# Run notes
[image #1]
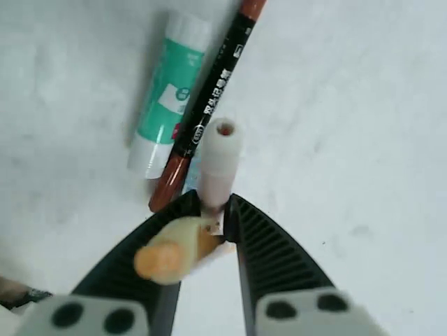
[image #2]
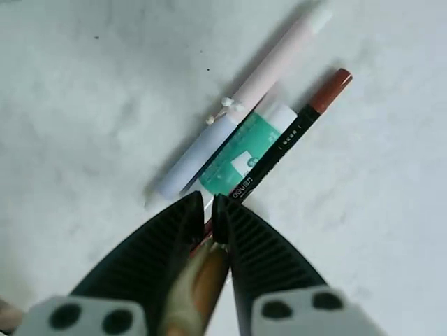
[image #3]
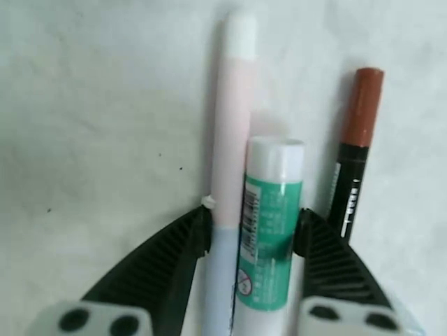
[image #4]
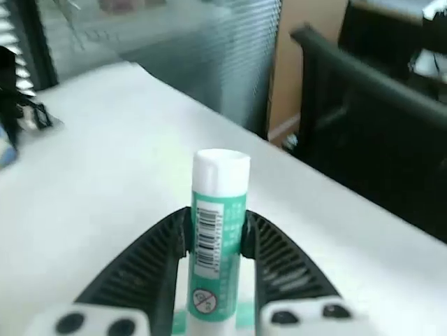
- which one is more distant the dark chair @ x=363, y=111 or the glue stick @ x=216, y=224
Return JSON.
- {"estimate": "dark chair"}
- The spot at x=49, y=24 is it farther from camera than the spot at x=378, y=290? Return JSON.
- {"estimate": true}
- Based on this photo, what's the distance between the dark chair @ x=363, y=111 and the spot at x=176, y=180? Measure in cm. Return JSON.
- {"estimate_cm": 29.6}
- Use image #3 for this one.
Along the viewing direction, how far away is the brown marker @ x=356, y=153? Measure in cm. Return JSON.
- {"estimate_cm": 11.1}
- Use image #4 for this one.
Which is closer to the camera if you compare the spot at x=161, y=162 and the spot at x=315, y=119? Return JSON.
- {"estimate": "spot at x=161, y=162"}
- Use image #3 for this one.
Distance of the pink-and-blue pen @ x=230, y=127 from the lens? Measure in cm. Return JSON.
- {"estimate_cm": 10.9}
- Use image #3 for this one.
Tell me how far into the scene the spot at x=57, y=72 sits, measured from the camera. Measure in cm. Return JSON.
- {"estimate_cm": 10.5}
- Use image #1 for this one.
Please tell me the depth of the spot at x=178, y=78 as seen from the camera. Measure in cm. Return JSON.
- {"estimate_cm": 14.3}
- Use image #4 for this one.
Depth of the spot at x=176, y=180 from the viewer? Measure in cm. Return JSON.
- {"estimate_cm": 46.1}
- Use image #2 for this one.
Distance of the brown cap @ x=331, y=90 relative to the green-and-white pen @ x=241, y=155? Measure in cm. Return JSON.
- {"estimate_cm": 5.7}
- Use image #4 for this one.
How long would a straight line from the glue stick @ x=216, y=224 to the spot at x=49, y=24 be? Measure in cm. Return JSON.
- {"estimate_cm": 66.4}
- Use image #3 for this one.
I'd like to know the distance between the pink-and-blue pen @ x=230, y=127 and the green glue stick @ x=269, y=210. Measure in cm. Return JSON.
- {"estimate_cm": 3.2}
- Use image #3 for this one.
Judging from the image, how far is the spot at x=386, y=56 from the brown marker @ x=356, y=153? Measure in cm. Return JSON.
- {"estimate_cm": 3.4}
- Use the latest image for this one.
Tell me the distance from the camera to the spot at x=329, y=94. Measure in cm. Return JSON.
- {"estimate_cm": 51.0}
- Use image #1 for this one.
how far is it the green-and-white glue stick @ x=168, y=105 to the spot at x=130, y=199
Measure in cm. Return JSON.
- {"estimate_cm": 6.6}
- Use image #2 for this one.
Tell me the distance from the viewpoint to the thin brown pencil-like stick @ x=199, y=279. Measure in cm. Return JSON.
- {"estimate_cm": 10.4}
